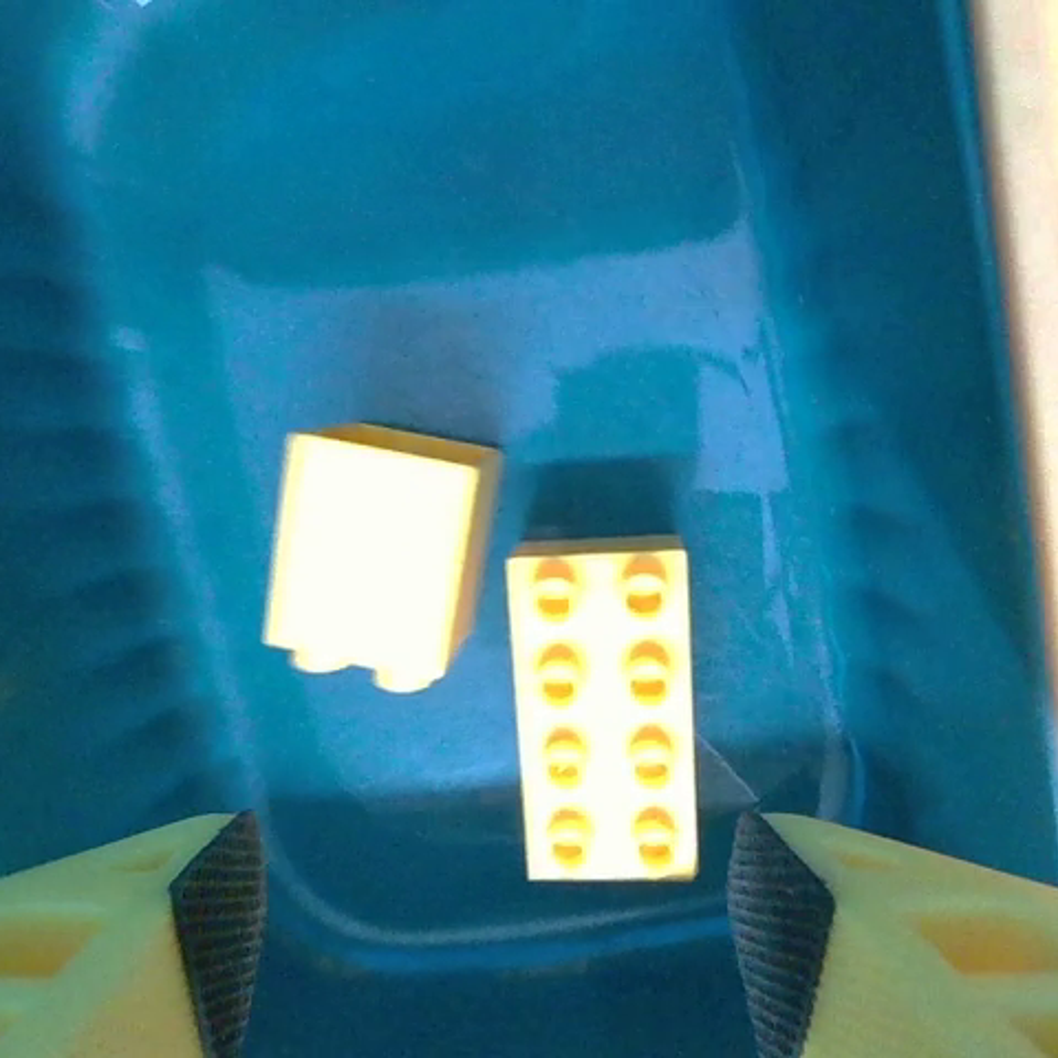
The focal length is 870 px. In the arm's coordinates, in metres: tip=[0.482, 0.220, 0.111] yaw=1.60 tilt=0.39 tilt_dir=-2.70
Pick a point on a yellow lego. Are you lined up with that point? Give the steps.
Yellow lego: pixel (600, 607)
Where the gripper would land: (554, 686)
Offset right in the image ≈ 0.008 m
Offset up in the image ≈ 0.015 m
Image right, in the arm's axes = (cos(yaw), sin(yaw)) = (cos(1.60), sin(1.60)) = (-0.029, 1.000)
Image up, in the arm's axes = (-sin(yaw), cos(yaw)) = (-1.000, -0.029)
Move = offset right × image right + offset up × image up = 0.008 × (-0.029, 1.000) + 0.015 × (-1.000, -0.029) = (-0.015, 0.008) m
Goal = tip + move = (0.482, 0.220) + (-0.015, 0.008) = (0.467, 0.228) m
Distance to move = √((-0.015)² + 0.008²) = 0.017 m
Lined up (within 0.02 m)? 0.017 < 0.02, so yes
